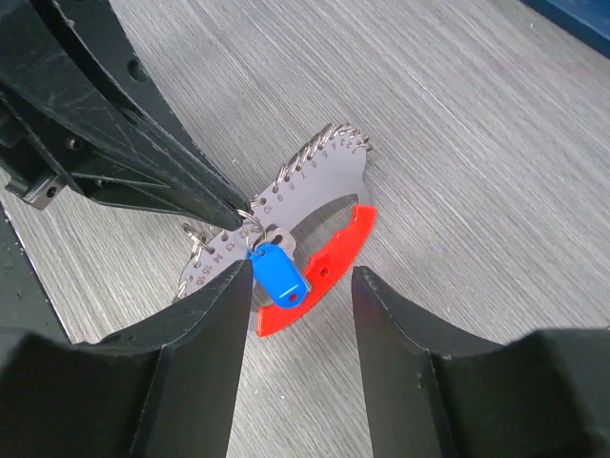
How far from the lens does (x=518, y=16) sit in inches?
11.89

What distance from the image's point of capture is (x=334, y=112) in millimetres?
294

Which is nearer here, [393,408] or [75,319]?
[393,408]

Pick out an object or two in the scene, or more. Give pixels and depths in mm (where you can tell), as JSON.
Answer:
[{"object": "blue-headed key", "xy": [278, 273], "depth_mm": 212}, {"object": "keyring", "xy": [314, 182]}]

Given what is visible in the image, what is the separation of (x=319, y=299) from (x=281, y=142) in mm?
124

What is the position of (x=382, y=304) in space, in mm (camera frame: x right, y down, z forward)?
(20, 20, 100)

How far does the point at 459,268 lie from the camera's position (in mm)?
257

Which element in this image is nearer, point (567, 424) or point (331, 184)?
point (567, 424)

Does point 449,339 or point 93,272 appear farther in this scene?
point 93,272

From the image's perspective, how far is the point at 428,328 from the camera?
0.083 metres

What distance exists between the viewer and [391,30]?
0.308 m

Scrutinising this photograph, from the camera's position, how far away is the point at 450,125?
0.931ft

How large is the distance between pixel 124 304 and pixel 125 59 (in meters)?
0.184

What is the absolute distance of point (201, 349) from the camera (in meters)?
0.082

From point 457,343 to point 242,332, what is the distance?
3.29 inches

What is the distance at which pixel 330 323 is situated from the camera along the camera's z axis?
0.838ft

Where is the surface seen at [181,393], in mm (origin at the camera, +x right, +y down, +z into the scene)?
(-23, 31, 69)

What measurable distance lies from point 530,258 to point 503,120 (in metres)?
0.105
